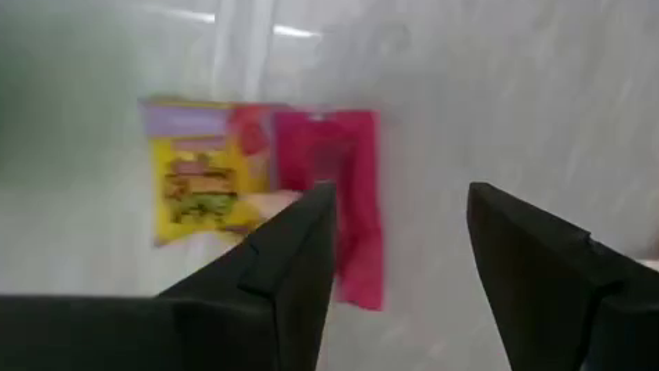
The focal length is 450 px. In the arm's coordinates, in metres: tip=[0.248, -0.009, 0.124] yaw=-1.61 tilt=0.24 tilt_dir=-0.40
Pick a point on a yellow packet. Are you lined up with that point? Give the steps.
Yellow packet: pixel (200, 169)
Going straight down, the gripper lands at: (362, 140)
Error right in the image ≈ -0.080 m
Error up in the image ≈ -0.011 m
Image right, in the arm's axes = (cos(yaw), sin(yaw)) = (cos(-1.61), sin(-1.61)) = (-0.039, -0.999)
Image up, in the arm's axes = (-sin(yaw), cos(yaw)) = (0.999, -0.039)
Move = error right × image right + error up × image up = -0.080 × (-0.039, -0.999) + (-0.011) × (0.999, -0.039) = (-0.008, 0.080) m
Target = tip + move = (0.248, -0.009) + (-0.008, 0.080) = (0.240, 0.071) m
Length of the move = √((-0.008)² + 0.080²) = 0.080 m
Lined up (within 0.02 m)? 0.080 ≥ 0.02, so no
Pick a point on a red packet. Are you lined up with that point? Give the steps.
Red packet: pixel (360, 175)
Going straight down, the gripper lands at: (362, 140)
Error right in the image ≈ 0.000 m
Error up in the image ≈ -0.018 m
Image right, in the arm's axes = (cos(yaw), sin(yaw)) = (cos(-1.61), sin(-1.61)) = (-0.039, -0.999)
Image up, in the arm's axes = (-sin(yaw), cos(yaw)) = (0.999, -0.039)
Move = error right × image right + error up × image up = 0.000 × (-0.039, -0.999) + (-0.018) × (0.999, -0.039) = (-0.018, 0.001) m
Target = tip + move = (0.248, -0.009) + (-0.018, 0.001) = (0.230, -0.008) m
Length of the move = √((-0.018)² + 0.001²) = 0.018 m
Lined up (within 0.02 m)? 0.018 < 0.02, so yes
